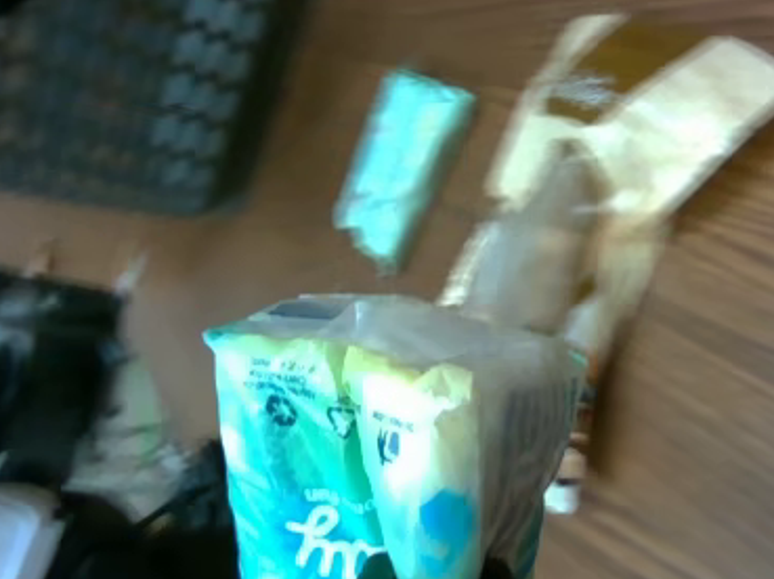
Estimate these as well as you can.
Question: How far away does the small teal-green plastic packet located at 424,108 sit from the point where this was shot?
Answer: It's roughly 42.4 cm from the lens.

